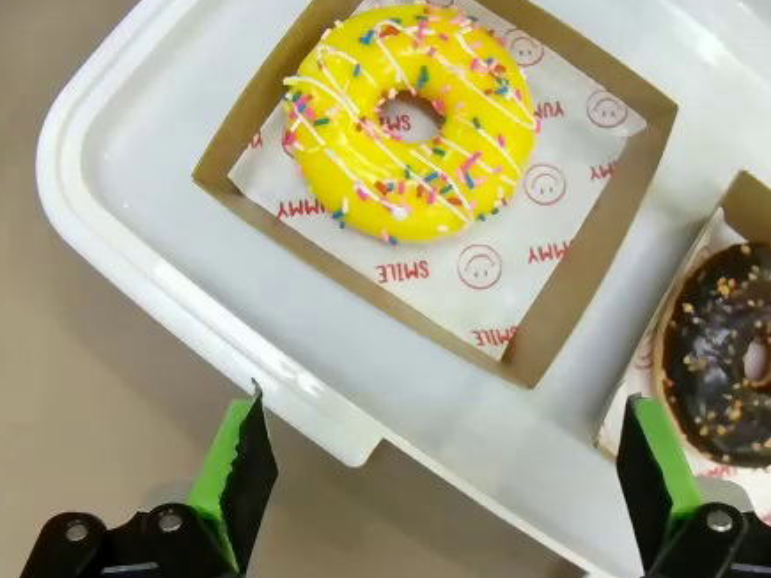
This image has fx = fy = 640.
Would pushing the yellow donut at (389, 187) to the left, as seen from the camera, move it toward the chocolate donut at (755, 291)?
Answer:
No.
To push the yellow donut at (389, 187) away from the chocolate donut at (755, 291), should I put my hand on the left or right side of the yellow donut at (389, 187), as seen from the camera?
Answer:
Right.
